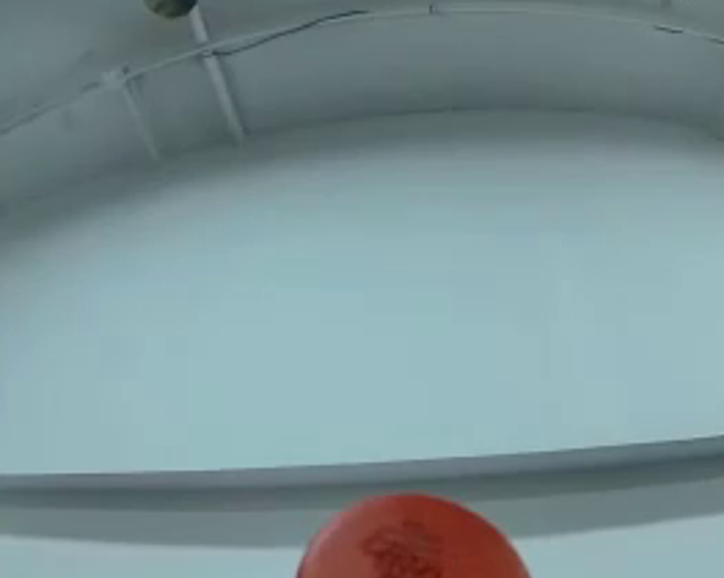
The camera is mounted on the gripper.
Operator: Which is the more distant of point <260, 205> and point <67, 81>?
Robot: point <67, 81>
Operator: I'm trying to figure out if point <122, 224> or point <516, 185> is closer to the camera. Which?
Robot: point <516, 185>
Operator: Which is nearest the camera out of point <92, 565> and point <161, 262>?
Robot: point <92, 565>
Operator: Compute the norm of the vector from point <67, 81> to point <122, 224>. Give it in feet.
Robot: about 3.2 ft
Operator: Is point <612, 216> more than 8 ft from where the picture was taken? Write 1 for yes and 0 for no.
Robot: 0
